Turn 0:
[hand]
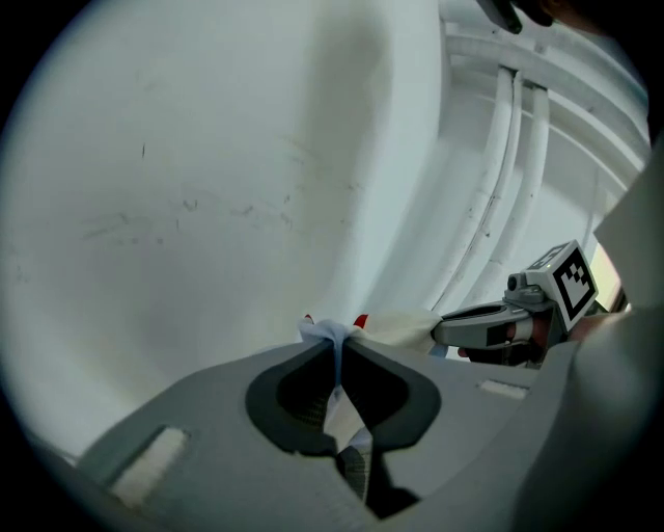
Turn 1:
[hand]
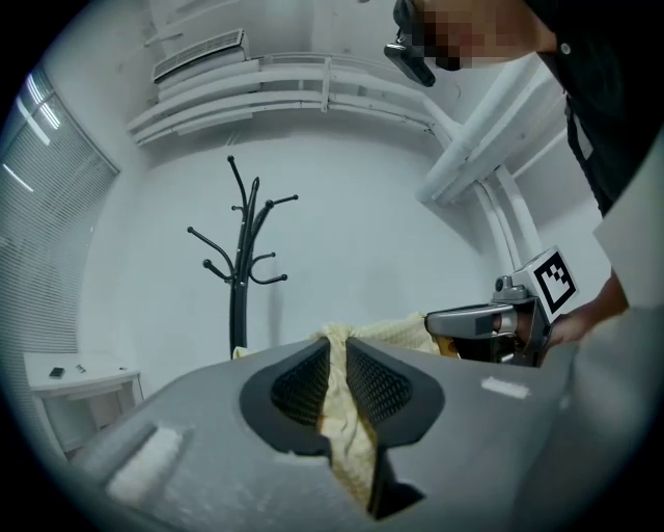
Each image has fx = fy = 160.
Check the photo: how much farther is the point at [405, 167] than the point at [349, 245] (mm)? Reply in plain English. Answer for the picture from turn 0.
73 mm farther.
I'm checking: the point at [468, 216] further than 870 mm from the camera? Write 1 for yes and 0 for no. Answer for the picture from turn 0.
0
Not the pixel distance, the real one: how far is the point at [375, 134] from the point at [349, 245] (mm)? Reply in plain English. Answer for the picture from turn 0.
Best guess: 297 mm.
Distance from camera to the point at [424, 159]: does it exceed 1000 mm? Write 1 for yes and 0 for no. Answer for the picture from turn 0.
0
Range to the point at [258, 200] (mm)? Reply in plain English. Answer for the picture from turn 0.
Its depth is about 189 mm.
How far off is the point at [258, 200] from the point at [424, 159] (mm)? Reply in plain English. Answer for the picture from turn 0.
approx 876 mm
